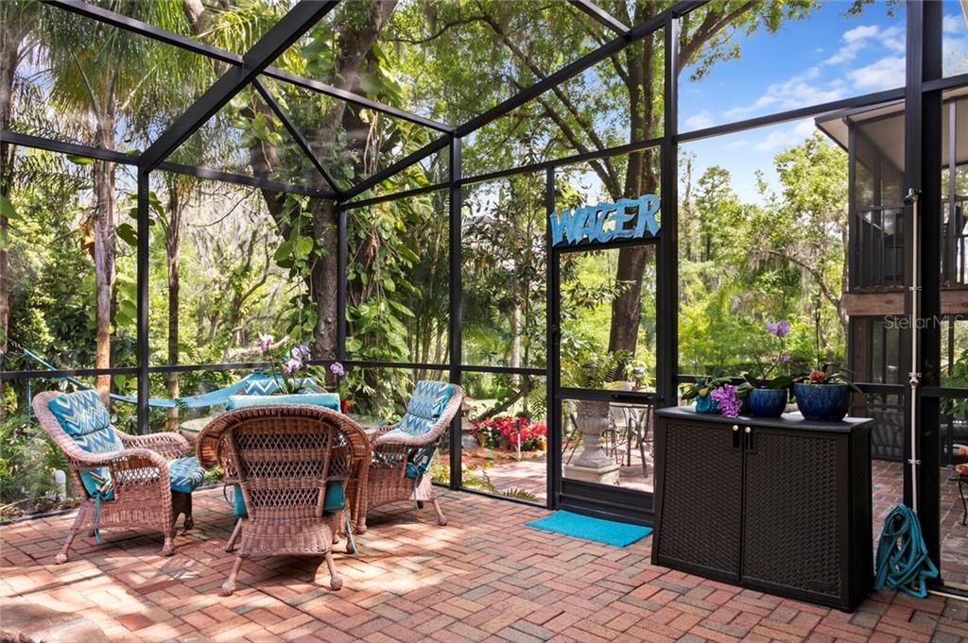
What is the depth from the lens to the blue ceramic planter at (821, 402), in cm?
344.9
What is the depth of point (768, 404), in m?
3.572
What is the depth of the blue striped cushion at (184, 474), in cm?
432.4
